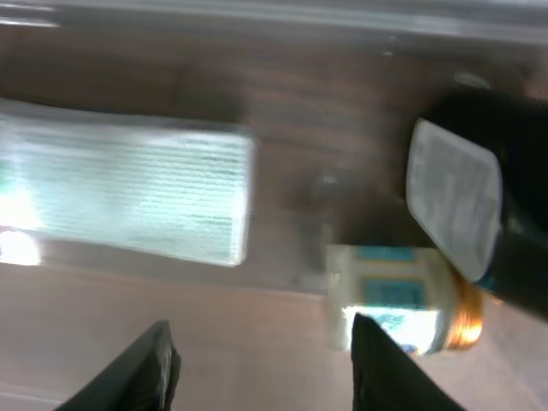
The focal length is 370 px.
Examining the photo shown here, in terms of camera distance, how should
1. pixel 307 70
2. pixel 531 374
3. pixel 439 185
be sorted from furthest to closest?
pixel 531 374
pixel 307 70
pixel 439 185

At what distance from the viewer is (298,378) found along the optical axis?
0.685 feet

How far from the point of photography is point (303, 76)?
5.66 inches

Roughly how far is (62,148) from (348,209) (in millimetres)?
115

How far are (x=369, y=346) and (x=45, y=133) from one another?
119 millimetres

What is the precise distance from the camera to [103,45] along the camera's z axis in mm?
141

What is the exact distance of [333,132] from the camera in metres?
0.15

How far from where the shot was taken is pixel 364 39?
0.14 metres

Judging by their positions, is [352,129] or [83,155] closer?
[83,155]

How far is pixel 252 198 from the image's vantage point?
16.5cm

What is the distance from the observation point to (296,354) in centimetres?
20.1

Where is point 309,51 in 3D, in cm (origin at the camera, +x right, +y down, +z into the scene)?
(1.3, -5.8, 14.0)

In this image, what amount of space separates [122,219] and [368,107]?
10.3cm

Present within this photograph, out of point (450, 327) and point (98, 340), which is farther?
point (98, 340)

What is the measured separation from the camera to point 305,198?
0.16 meters

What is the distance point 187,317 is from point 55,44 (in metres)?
0.14

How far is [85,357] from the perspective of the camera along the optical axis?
8.30 inches

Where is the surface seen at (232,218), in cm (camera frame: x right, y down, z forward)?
(-1.5, 0.5, 13.5)

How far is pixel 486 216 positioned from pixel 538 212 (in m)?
0.01

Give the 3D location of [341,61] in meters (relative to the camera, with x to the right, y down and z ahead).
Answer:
(0.025, -0.054, 0.141)

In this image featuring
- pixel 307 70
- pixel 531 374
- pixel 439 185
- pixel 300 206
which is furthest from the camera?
pixel 531 374

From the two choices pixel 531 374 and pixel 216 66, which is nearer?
pixel 216 66

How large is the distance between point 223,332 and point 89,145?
0.12m
